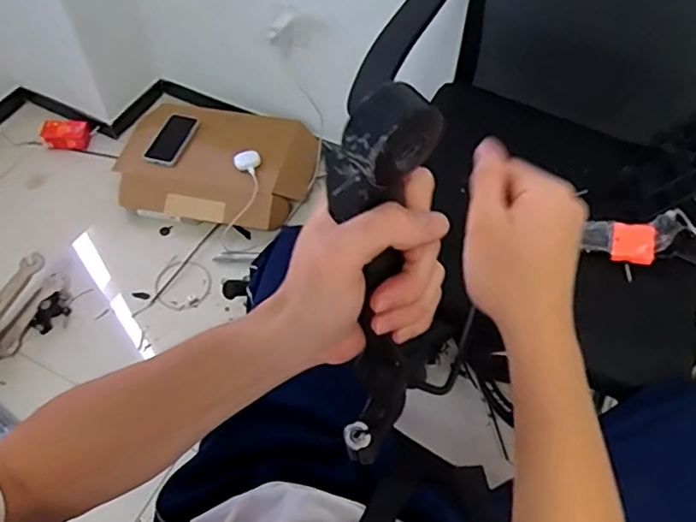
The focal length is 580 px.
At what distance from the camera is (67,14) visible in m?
1.334

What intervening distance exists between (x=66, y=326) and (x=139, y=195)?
0.332 m

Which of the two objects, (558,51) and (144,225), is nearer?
(558,51)

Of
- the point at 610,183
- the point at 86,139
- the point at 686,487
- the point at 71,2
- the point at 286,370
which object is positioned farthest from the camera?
the point at 86,139

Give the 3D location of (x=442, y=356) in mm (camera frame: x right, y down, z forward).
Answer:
(192, 194, 1187)

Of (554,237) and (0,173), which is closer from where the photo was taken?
(554,237)

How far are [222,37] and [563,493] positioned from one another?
139.6 centimetres

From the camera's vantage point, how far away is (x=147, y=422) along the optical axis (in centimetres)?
35.1

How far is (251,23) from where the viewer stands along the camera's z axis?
140.3cm

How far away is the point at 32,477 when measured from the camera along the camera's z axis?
35.8cm

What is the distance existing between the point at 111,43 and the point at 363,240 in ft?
4.641

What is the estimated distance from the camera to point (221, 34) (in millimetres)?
1442

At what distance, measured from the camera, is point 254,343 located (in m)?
0.311

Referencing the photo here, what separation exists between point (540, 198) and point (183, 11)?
1.238m

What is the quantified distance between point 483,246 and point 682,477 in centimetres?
38.0

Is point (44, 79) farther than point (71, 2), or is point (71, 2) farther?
point (44, 79)

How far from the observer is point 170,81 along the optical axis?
156.5 centimetres

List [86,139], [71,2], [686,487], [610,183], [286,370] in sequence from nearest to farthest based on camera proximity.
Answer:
[286,370] < [686,487] < [610,183] < [71,2] < [86,139]

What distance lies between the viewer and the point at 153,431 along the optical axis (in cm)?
35.2

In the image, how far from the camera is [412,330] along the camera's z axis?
0.317 m

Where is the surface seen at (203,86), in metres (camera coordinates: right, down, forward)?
(-0.408, -0.495, 1.655)

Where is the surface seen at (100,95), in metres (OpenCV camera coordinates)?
(-0.675, -0.451, 1.595)

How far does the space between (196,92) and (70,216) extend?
45.8 cm
